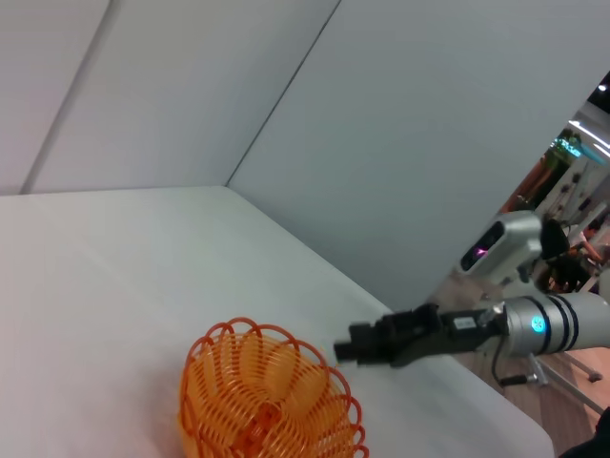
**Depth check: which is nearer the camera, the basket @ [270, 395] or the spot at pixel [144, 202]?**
basket @ [270, 395]

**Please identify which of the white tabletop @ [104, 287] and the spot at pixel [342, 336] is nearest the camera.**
white tabletop @ [104, 287]

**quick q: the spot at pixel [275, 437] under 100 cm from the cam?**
yes

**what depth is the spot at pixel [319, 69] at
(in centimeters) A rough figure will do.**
81

